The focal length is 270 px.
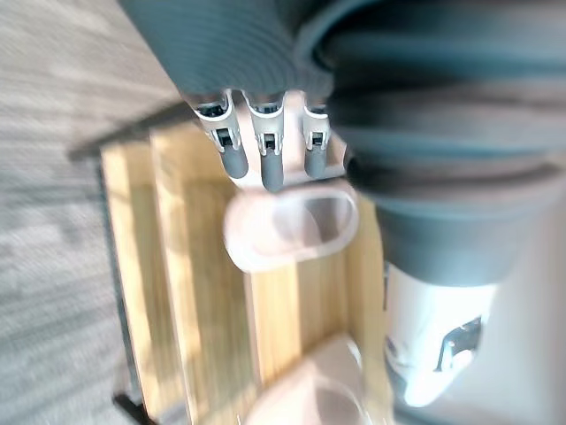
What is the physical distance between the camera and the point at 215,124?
4.89 inches

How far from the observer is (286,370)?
0.307 metres

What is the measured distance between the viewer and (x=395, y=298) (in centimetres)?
7.5

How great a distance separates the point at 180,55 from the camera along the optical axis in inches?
2.42

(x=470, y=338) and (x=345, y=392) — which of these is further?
(x=345, y=392)

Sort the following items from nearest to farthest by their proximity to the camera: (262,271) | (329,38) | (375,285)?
(329,38), (262,271), (375,285)

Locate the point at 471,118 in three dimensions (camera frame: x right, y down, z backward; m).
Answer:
(0.031, -0.017, -0.045)

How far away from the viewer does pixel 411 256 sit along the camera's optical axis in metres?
0.066

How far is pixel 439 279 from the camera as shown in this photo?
6.3cm

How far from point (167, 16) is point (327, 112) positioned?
1.43 inches

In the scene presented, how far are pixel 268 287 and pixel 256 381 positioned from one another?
10.4 centimetres

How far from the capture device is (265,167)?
0.527ft

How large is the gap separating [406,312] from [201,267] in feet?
1.240

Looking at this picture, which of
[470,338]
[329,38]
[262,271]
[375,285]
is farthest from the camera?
[375,285]

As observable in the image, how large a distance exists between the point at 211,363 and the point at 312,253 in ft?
0.886

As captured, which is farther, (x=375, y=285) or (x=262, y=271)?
(x=375, y=285)

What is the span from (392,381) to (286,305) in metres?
0.214

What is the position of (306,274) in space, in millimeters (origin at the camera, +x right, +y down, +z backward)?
(20, 70, -345)

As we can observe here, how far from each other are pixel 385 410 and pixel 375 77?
20.85 inches

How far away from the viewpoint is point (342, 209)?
309 millimetres

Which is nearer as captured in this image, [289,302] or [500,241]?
[500,241]

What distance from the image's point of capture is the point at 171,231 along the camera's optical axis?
37.1 cm

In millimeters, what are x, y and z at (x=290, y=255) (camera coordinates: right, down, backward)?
(0, 39, -288)
